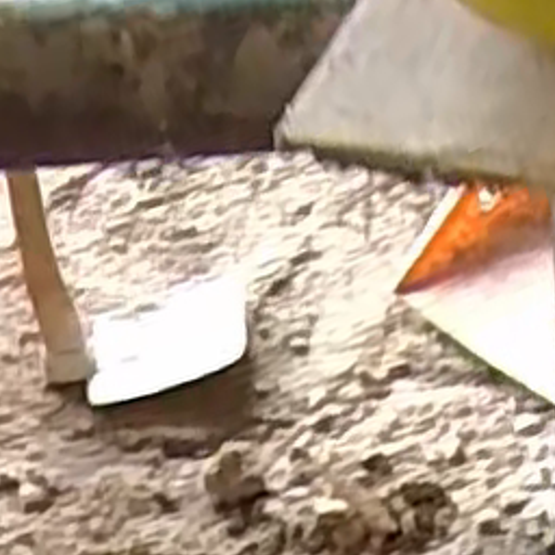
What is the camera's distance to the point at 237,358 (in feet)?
5.541

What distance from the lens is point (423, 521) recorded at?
1435 mm

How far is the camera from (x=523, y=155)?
0.775 feet

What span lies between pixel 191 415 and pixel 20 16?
1372mm

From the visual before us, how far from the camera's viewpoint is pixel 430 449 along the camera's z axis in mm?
1551

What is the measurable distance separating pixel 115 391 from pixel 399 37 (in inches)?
57.91

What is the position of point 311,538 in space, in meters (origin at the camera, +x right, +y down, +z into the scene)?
(0.035, 0.269, 1.443)

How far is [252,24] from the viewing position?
29.5cm

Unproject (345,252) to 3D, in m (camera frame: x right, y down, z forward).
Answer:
(0.089, -0.032, 1.804)

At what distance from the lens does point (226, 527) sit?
150.9 cm

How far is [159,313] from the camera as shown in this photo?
178.4 cm

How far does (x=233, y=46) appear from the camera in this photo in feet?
0.962

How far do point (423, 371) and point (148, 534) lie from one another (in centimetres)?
37.3

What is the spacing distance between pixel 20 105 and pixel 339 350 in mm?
1414

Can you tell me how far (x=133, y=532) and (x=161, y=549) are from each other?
0.155 ft

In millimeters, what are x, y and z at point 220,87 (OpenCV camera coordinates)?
(-12, -40, 296)

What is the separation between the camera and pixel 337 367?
1.683 meters

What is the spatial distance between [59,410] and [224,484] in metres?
0.273
